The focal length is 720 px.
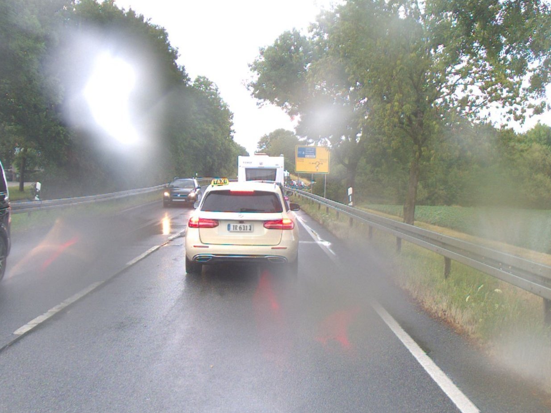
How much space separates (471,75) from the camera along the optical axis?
28129mm

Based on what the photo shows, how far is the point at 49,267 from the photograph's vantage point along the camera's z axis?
40.8ft

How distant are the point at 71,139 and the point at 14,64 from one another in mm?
7187

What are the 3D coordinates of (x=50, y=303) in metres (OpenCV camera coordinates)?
(-2.80, 1.15, 9.04)

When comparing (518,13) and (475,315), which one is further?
(518,13)

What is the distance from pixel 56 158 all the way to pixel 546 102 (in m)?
27.5

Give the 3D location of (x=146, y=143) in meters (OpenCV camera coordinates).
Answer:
(-10.17, -4.77, 56.66)

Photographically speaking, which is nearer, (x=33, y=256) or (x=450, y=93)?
(x=33, y=256)

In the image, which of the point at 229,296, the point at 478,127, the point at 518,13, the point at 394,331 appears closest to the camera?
the point at 394,331

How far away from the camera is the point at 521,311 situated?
8.44 meters

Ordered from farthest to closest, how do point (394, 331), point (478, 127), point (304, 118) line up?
1. point (304, 118)
2. point (478, 127)
3. point (394, 331)

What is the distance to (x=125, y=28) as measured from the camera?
36623mm

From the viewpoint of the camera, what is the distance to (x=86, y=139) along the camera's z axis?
124 ft

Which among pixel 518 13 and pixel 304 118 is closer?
pixel 518 13

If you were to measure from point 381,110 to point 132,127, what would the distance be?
78.3 ft

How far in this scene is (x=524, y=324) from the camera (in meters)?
7.55

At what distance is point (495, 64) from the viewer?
1526 cm

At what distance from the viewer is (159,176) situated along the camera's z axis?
68.6 metres

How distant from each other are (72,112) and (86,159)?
255 centimetres

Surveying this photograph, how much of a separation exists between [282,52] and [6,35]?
1937 cm

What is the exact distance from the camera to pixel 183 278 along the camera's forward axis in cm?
1099

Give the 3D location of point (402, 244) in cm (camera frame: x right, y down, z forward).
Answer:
(303, 87, 1721)

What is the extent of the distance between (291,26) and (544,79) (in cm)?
3134
